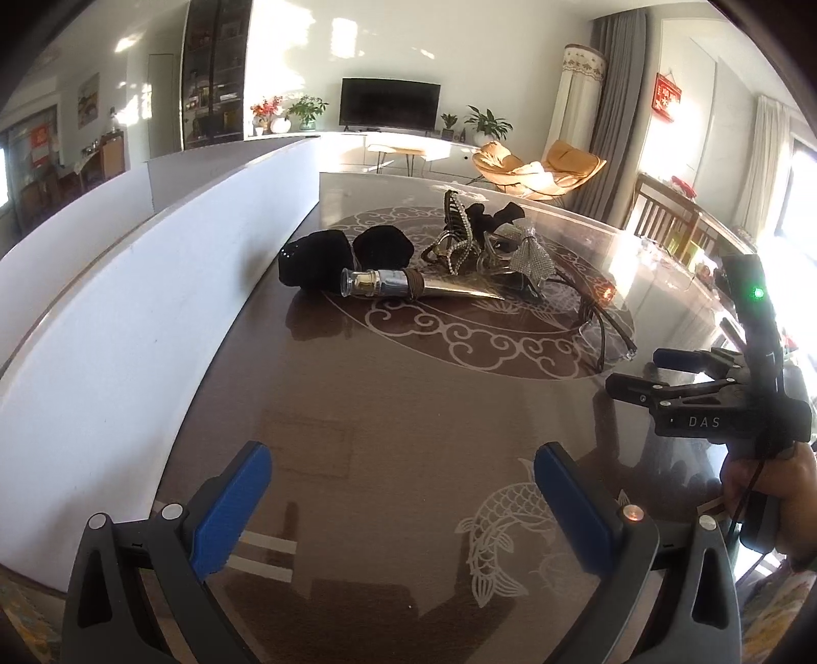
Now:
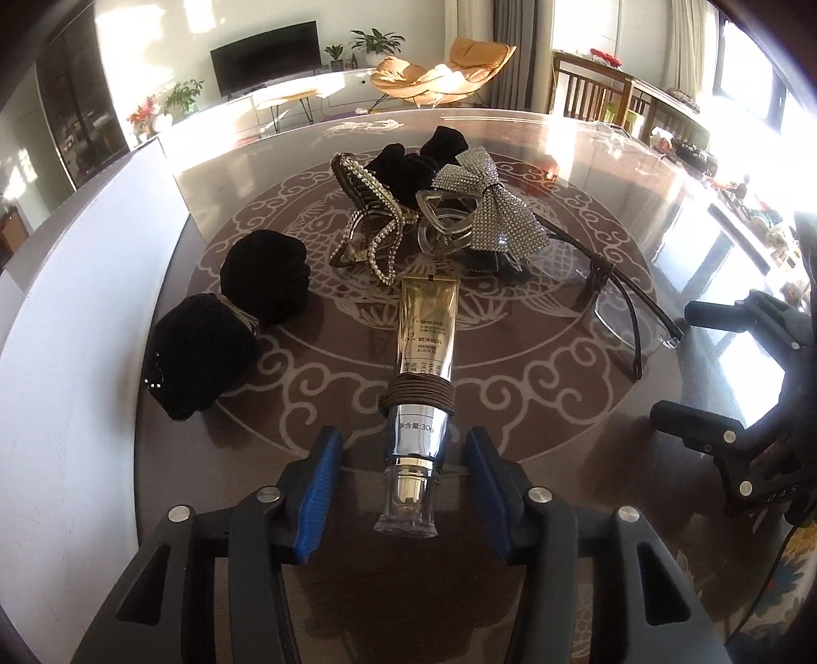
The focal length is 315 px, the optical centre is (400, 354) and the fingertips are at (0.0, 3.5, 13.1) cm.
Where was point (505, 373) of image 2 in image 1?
[509, 336]
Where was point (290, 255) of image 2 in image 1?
[400, 240]
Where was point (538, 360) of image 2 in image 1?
[531, 338]
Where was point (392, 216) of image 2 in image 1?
[467, 237]
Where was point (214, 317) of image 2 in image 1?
[335, 243]
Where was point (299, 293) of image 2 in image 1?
[403, 256]
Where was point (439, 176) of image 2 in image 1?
[500, 228]
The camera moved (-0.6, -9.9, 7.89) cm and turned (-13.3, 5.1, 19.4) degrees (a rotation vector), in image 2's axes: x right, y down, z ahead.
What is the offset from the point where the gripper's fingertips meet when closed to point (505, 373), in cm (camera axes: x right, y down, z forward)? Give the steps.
Match in image 1: (509, 336)
Lens distortion: small
Without the rotation = (509, 336) rotated by (13.3, -5.1, -19.4) degrees = (459, 231)
Disparity in y = 231 − 373 = -142 px
Pixels from centre = 231 − 354 = -123 px
Depth = (focal length × move down − pixels from centre × move ahead) ÷ disparity = (315 × (-9.9) − (-123) × 7.89) ÷ (-142) = (-3118.5 − (-970.47)) ÷ (-142) = -2148.03 ÷ (-142) = 15.1 cm
Right of the camera ≈ 5.3 cm
Down from the camera ≈ 1.0 cm
Offset = (right, down, depth) − fingertips = (5.3, 1.0, 15.1) − (0.0, 3.5, 13.1) = (5.3, -2.5, 2.0) cm
Between the fingers? no
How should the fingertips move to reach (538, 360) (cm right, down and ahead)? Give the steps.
Match in image 1: (531, 338)
Lens distortion: small
Without the rotation = (531, 338) rotated by (13.3, -5.1, -19.4) degrees = (480, 226)
Disparity in y = 226 − 360 = -134 px
Pixels from centre = 226 − 354 = -128 px
Depth = (focal length × move down − pixels from centre × move ahead) ÷ disparity = (315 × (-9.9) − (-128) × 7.89) ÷ (-134) = (-3118.5 − (-1009.92)) ÷ (-134) = -2108.58 ÷ (-134) = 15.7 cm
Right of the camera ≈ 7.4 cm
Down from the camera ≈ 0.3 cm
Offset = (right, down, depth) − fingertips = (7.4, 0.3, 15.7) − (0.0, 3.5, 13.1) = (7.4, -3.2, 2.6) cm
Between the fingers? no
